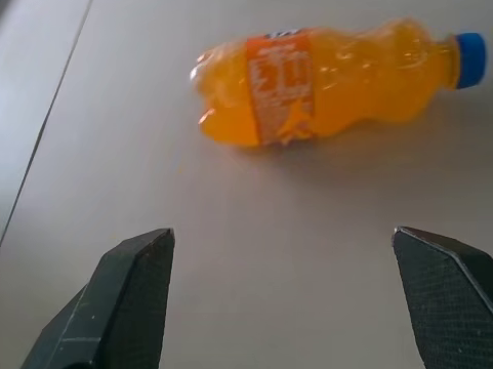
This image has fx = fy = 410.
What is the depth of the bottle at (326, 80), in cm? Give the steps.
Actual size ≈ 13.4 cm
Endpoints: (204, 99), (485, 56)
Size in pixels = √((485 − 204)² + (99 − 56)²) = 284 px
Depth = focal length × actual size / size in pixels = 410 × 13.4 / 284 = 19.3 cm
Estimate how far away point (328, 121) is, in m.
0.199
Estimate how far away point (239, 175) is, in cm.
23.5
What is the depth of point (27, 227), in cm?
25.9
